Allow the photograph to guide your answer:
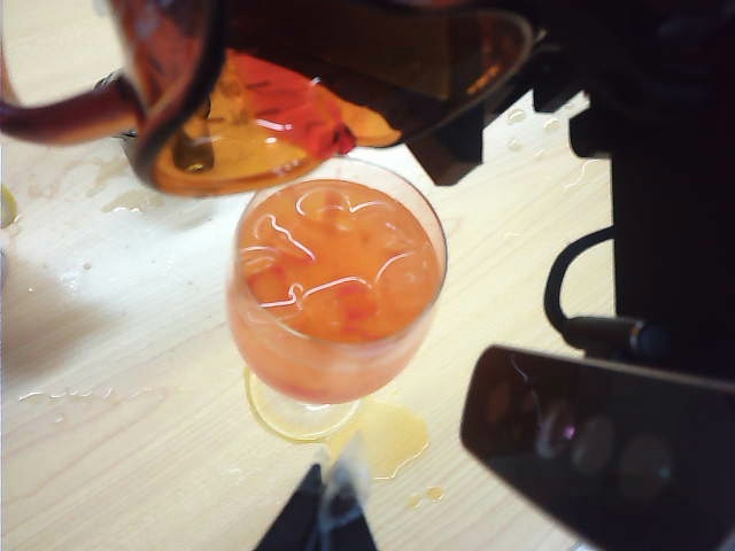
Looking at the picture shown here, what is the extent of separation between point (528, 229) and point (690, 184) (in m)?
0.33

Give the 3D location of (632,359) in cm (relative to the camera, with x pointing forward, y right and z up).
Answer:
(7.5, 3.7, -1.2)

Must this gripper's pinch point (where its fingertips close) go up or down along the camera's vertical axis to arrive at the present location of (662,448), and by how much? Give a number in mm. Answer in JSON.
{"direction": "up", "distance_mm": 18}

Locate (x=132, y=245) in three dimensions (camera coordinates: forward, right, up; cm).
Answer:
(35.3, -16.5, 2.2)

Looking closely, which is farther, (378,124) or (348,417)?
(348,417)

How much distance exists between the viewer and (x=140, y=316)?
336 mm

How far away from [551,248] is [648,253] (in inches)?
12.85

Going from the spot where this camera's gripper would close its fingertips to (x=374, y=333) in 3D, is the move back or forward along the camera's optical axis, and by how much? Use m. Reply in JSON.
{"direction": "forward", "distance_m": 0.065}

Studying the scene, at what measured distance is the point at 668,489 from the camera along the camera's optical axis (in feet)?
0.19

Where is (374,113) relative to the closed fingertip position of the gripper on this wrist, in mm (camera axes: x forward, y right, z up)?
(9, 9, 70)

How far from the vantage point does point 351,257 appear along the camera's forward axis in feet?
0.55

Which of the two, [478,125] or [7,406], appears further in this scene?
[7,406]

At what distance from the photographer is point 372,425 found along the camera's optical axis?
0.33 m

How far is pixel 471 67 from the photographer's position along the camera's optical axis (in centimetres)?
8.9

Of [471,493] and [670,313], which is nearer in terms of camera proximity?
[670,313]

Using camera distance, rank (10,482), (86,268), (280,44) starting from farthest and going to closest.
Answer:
1. (86,268)
2. (10,482)
3. (280,44)

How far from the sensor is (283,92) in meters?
0.10

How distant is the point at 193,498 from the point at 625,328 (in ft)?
0.95

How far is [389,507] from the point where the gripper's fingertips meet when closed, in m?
0.24

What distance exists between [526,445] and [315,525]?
0.120ft

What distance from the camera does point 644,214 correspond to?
0.317 feet

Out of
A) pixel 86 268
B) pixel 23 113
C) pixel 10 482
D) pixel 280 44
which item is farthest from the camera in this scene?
pixel 86 268

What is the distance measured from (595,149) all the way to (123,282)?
0.32 metres

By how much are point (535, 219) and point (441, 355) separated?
0.463 feet

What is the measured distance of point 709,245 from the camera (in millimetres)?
82

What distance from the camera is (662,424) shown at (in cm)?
6.2

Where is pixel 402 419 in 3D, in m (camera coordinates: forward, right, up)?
(0.338, 0.016, -0.093)
